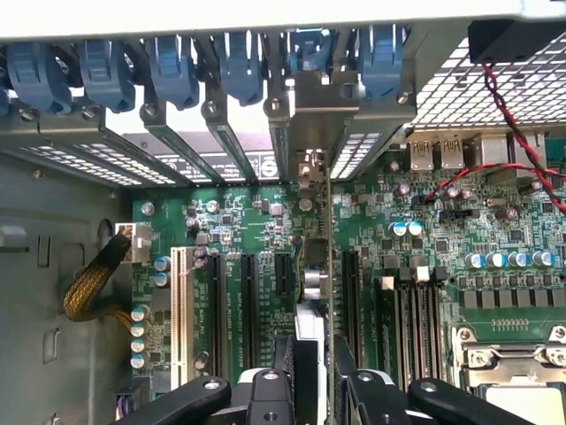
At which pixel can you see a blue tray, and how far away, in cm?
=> no blue tray in this image
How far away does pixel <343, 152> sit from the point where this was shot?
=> 14.7 cm
